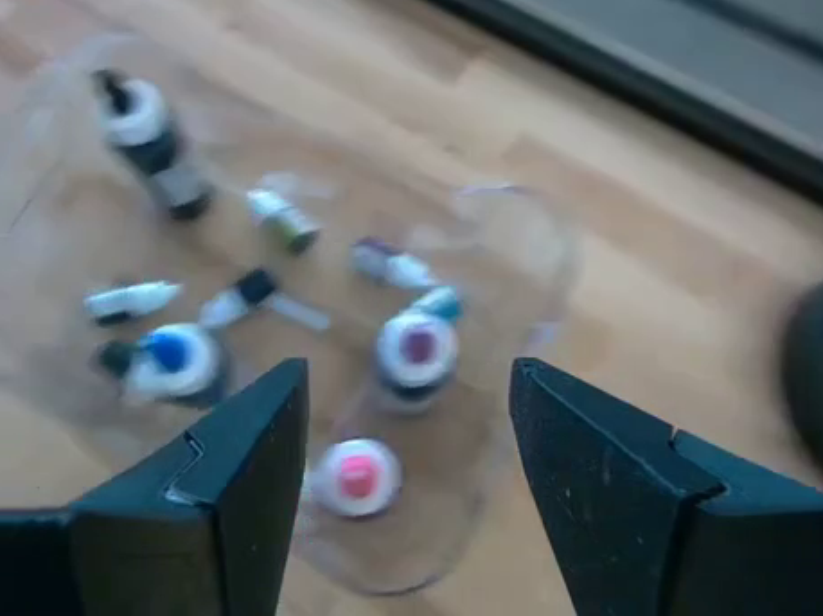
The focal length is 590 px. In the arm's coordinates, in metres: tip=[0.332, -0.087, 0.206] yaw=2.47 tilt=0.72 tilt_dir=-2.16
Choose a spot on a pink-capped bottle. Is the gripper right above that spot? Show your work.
Pink-capped bottle: pixel (356, 478)
Spot straight below the gripper: (415, 467)
Error right in the picture ≈ -0.023 m
Error up in the picture ≈ -0.010 m
Picture right, in the arm's axes = (cos(yaw), sin(yaw)) = (cos(2.47), sin(2.47)) = (-0.783, 0.622)
Picture up, in the arm's axes = (-sin(yaw), cos(yaw)) = (-0.622, -0.783)
Move = error right · picture right + error up · picture up = -0.023 · (-0.783, 0.622) + (-0.010) · (-0.622, -0.783) = (0.024, -0.006) m
Target = tip + move = (0.332, -0.087) + (0.024, -0.006) = (0.356, -0.093) m
Length of the move = √(0.024² + (-0.006)²) = 0.025 m
Lined up (within 0.02 m)? 0.025 ≥ 0.02, so no
